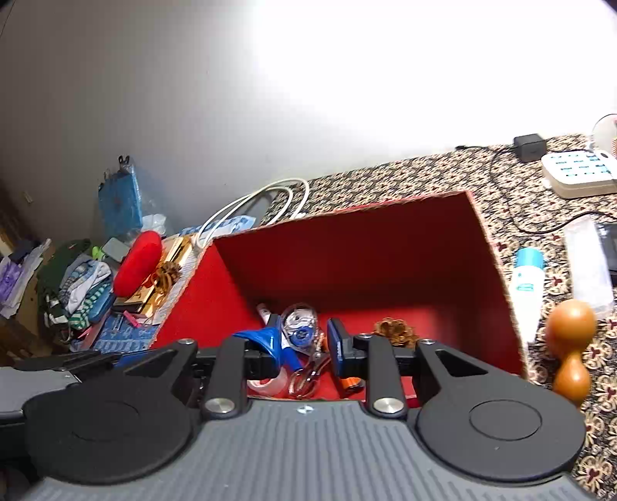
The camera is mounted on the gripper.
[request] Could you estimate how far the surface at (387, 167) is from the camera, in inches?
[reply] 22.5 inches
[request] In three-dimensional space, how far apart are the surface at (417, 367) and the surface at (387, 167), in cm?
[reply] 55.1 centimetres
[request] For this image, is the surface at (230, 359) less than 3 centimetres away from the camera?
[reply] No
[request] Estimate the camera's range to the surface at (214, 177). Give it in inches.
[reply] 28.5 inches
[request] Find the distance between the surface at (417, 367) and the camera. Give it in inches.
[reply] 3.4 inches
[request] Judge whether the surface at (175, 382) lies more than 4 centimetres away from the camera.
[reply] Yes
